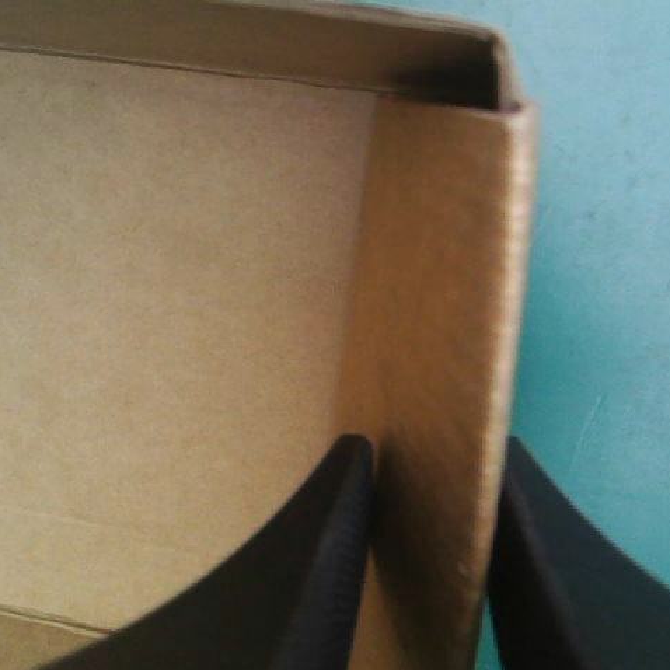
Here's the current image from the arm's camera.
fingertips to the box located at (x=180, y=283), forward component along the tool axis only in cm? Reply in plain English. 8.1 centimetres.
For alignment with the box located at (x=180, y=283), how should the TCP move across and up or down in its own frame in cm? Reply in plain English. The move is 6.9 centimetres to the left and 1.0 centimetres up.
